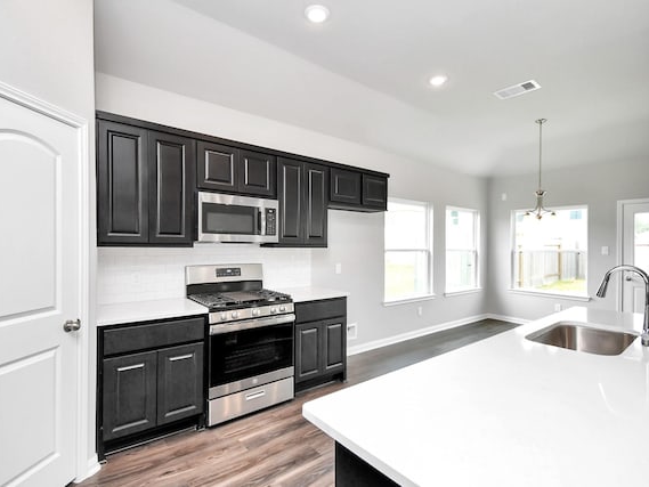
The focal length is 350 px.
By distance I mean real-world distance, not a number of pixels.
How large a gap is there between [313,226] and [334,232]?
2.43 ft

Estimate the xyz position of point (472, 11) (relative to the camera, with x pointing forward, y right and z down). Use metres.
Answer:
(2.50, 1.04, -1.63)

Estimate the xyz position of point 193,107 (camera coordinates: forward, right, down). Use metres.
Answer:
(3.24, -1.21, -1.25)

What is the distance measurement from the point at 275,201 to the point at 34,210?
1819 millimetres

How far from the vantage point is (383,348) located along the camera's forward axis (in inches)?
190

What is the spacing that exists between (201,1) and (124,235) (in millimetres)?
1701

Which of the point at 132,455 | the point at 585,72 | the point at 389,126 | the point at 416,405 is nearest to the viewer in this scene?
the point at 416,405

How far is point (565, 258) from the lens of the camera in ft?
19.7

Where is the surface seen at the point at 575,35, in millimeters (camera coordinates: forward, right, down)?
(2768, 1958, -1621)

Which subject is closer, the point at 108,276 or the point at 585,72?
the point at 108,276

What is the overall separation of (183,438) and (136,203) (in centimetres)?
174

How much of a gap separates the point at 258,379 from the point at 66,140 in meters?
2.16

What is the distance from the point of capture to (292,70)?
126 inches

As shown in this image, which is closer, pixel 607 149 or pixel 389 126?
pixel 389 126

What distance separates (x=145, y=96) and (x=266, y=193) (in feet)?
4.21

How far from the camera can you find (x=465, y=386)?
1.25m

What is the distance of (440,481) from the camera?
29.5 inches

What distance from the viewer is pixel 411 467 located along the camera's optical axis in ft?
2.63

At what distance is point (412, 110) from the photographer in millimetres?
4295

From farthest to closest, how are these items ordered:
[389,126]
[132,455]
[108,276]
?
[389,126] → [108,276] → [132,455]

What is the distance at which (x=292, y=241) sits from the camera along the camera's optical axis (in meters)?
3.49

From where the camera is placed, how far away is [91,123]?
2.15 m

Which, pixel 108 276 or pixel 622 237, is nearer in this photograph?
pixel 108 276
